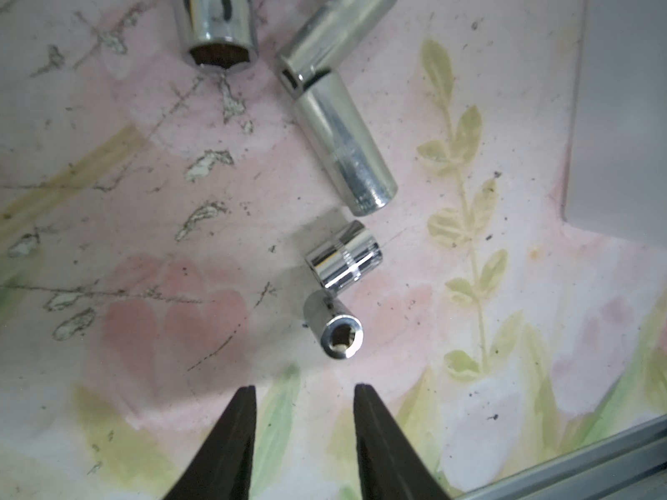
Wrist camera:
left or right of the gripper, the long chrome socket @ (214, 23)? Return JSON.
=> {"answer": "left"}
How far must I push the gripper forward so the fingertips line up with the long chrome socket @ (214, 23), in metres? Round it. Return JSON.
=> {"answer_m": 0.03}
